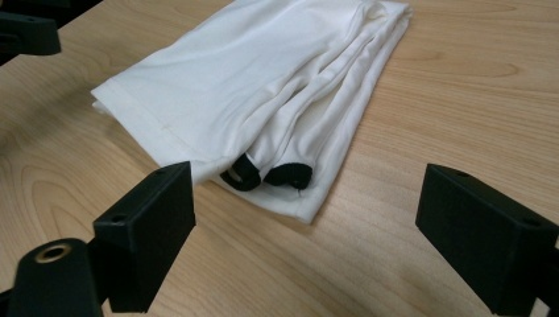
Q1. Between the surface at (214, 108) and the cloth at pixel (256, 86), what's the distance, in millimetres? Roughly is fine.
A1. They're about 30 millimeters apart.

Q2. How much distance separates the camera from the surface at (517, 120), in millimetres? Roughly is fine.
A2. I'd say 146 millimeters.

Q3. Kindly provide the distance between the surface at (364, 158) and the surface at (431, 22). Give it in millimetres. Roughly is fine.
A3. Straight line: 133 millimeters.

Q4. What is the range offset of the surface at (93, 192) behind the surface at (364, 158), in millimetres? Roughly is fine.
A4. 40 millimeters behind.

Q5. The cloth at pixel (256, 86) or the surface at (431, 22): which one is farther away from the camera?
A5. The surface at (431, 22), I'd say.

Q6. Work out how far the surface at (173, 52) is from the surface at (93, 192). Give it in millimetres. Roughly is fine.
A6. I get 119 millimeters.

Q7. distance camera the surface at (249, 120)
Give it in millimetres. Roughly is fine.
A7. The surface at (249, 120) sits about 147 millimeters away.

